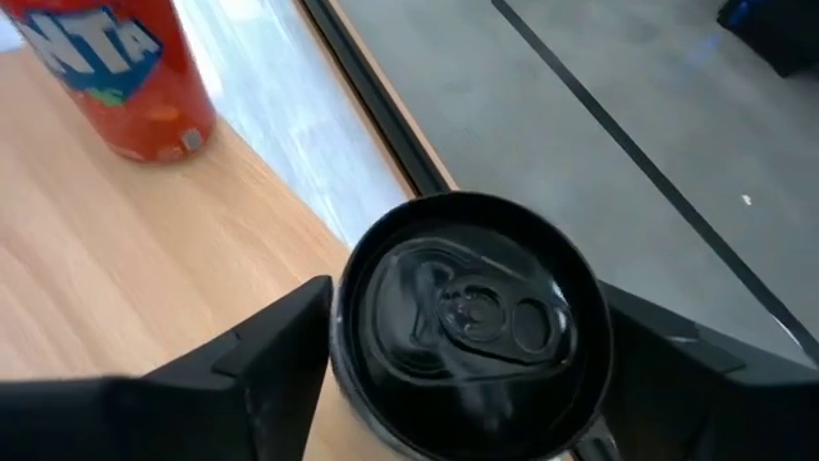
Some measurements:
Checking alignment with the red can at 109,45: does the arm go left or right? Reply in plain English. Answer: The side of the gripper that the red can at 109,45 is on is the left.
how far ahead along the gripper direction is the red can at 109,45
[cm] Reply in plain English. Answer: The gripper's remaining advance to be level with the red can at 109,45 is 10.4 centimetres.
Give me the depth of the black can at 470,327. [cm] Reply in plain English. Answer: The camera is separated from the black can at 470,327 by 8.5 centimetres.
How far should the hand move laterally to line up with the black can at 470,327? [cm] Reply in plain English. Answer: The arm's lateral step to align the jaws with the black can at 470,327 is 0.2 centimetres to the right.
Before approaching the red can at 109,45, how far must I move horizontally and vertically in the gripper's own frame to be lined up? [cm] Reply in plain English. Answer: In the gripper's frame, pointing the fingers straight at the red can at 109,45 calls for a shift of 14.2 centimetres to the left and 6.8 centimetres up.
